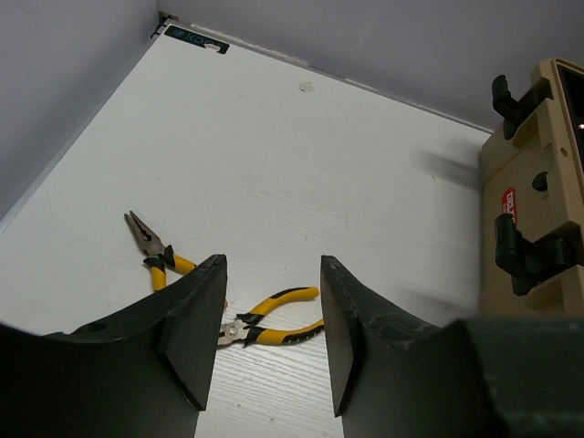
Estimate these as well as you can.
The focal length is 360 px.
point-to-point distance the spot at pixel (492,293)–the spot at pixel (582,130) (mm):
266
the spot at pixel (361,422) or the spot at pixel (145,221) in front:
spot at pixel (361,422)
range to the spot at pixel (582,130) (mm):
491
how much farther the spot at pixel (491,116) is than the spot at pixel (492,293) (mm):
247
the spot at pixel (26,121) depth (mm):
422
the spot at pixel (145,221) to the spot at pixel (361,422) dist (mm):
394
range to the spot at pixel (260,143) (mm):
532
